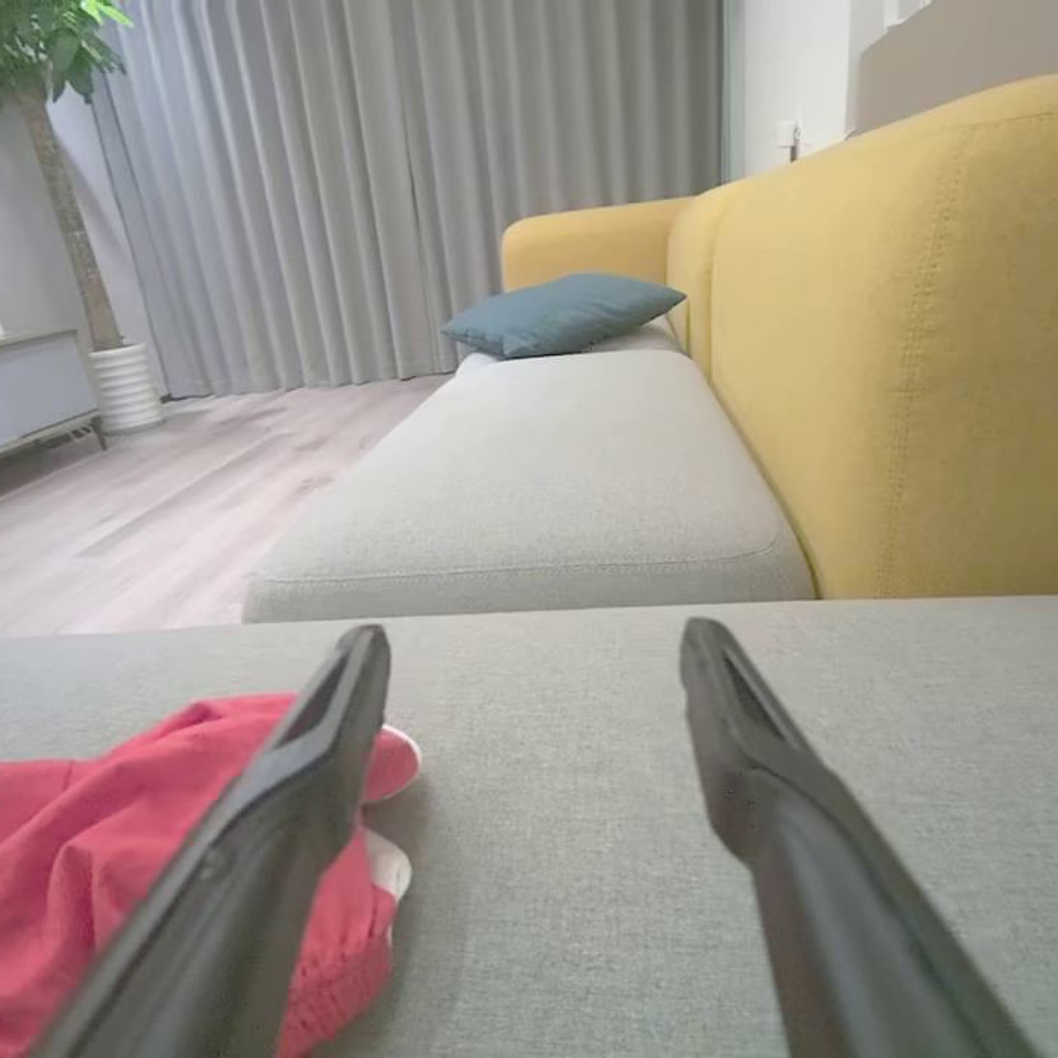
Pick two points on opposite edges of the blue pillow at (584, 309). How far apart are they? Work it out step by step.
Real span ≈ 51.5 cm
Edge pixels: (464, 343), (668, 286)
Span in the image = √((668 − 464)² + (343 − 286)²) = 212 px
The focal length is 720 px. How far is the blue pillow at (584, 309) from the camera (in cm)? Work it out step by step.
Distance from the camera = focal length × real span / span in the image = 720 × 51.5 / 212 = 174.9 cm
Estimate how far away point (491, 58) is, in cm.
318.6
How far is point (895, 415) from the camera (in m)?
0.535
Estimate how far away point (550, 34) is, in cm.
312.6
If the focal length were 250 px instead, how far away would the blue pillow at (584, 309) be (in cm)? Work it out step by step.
Distance from the camera = focal length × real span / span in the image = 250 × 51.5 / 212 = 60.7 cm
